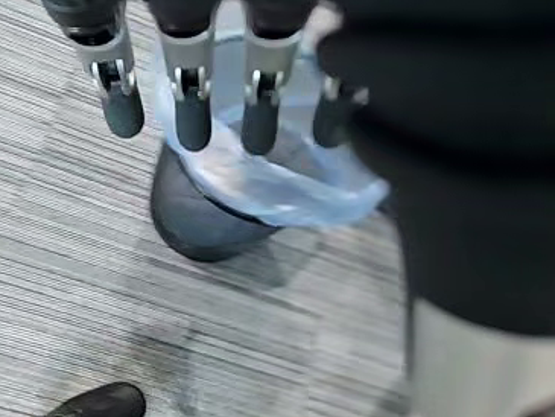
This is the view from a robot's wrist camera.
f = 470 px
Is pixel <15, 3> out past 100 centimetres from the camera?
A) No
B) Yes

A

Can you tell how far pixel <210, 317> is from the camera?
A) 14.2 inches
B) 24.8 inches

B

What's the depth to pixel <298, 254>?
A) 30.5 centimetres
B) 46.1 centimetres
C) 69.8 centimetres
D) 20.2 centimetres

C

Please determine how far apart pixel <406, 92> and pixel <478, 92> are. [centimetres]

1.1 centimetres.

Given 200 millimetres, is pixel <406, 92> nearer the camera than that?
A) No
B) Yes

B

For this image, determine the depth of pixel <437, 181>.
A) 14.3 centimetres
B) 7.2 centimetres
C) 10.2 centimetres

B

